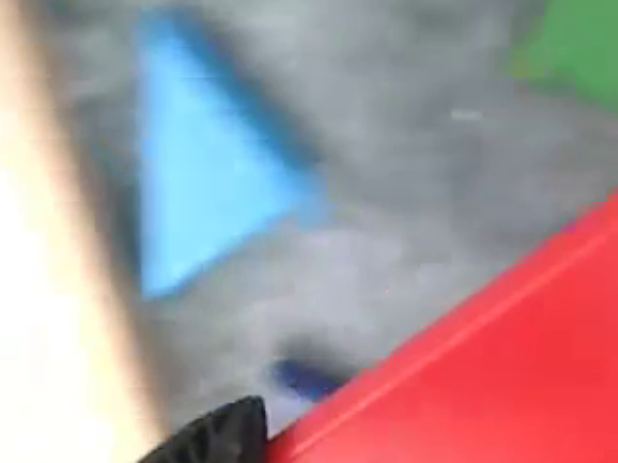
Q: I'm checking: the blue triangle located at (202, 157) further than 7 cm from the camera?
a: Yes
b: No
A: a
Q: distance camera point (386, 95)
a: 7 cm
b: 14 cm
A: b
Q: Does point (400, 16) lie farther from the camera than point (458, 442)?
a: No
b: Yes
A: b
